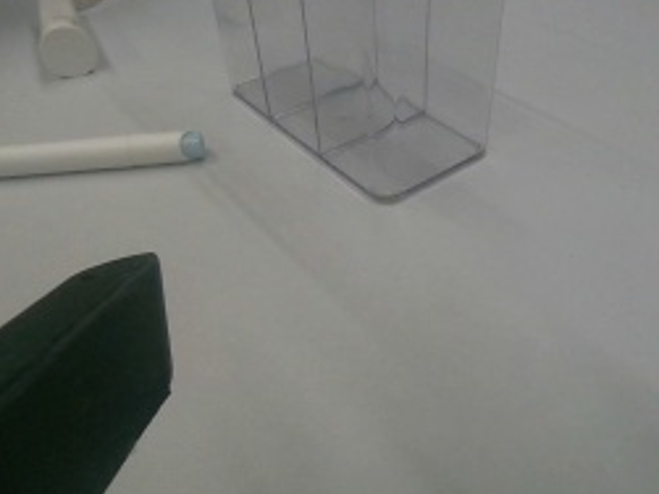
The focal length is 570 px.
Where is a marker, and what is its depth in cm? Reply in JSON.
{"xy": [3, 161], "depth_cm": 23.1}
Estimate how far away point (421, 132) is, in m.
0.211
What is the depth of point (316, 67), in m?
0.208
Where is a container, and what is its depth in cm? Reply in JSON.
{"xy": [374, 40], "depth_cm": 17.5}
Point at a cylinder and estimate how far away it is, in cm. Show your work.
Location: (66, 40)
Edges: (41, 38), (90, 28)
Span in pixels = √((90 − 41)² + (38 − 28)²) = 50 px
Actual span ≈ 2.4 cm
Depth = focal length × actual span / span in pixels = 570 × 2.4 / 50 = 27.4 cm
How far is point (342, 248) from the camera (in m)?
0.202
